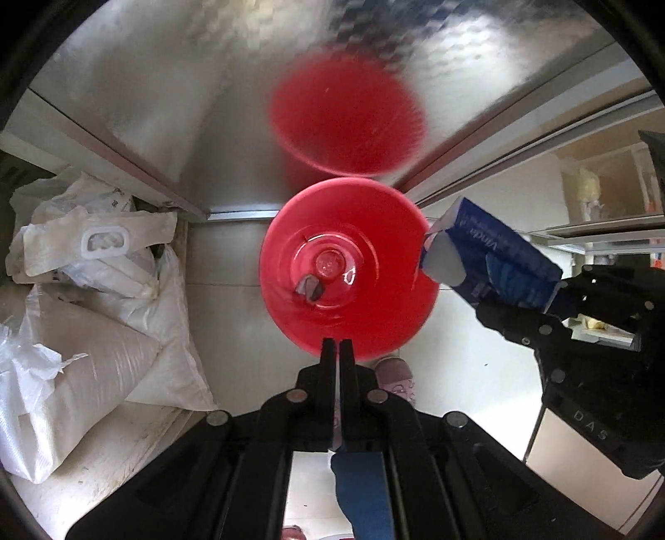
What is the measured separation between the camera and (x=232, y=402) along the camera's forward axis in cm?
49.8

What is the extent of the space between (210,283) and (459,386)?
68.6 centimetres

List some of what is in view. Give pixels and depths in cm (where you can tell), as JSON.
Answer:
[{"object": "pale tiled floor", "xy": [491, 374], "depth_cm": 62.9}, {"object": "red bin", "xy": [349, 274]}, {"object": "shiny metal panel", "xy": [166, 104], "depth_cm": 11.2}, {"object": "small grey scrap", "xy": [310, 288]}]

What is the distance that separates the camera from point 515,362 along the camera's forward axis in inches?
25.41

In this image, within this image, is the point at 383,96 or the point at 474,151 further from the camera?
the point at 474,151

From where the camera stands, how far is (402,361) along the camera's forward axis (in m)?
0.543

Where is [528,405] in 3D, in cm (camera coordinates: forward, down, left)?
(68.1, 49.8, -75.3)

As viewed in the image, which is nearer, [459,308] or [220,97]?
[220,97]

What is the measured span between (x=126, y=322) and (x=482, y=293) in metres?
0.396

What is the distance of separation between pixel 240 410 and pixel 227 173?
1.648 ft

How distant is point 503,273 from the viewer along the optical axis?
96 mm

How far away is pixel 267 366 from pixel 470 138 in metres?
0.531

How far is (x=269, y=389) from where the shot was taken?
511mm

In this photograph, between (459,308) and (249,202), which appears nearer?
(249,202)

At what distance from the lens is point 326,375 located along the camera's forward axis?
0.089 metres

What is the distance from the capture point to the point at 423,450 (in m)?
0.051

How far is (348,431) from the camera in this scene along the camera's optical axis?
0.217ft

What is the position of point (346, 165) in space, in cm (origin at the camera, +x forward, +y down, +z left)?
(26.4, -12.6, -1.2)
